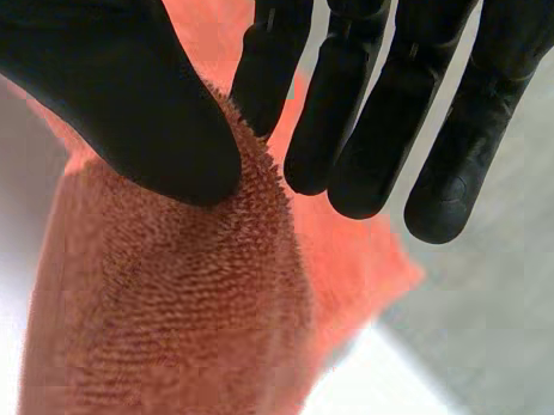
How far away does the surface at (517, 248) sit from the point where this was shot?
530 mm
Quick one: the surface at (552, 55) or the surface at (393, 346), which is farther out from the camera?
The surface at (393, 346)
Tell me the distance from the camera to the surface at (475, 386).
565 mm
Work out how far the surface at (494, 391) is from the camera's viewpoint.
557 mm
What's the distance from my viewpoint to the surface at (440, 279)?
567 mm
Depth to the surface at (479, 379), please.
562 mm
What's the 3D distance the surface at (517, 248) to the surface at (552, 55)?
211 mm
